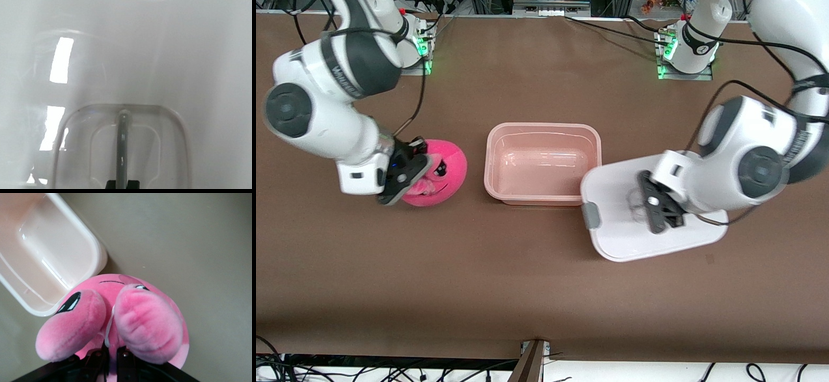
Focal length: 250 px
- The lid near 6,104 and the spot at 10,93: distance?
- 0.8 centimetres
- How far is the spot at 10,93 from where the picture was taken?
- 17.2 centimetres
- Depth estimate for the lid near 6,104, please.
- 17.1 centimetres
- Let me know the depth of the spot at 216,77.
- 18.9 centimetres
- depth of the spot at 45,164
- 17.6 centimetres
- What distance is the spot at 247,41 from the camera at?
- 18.7 centimetres
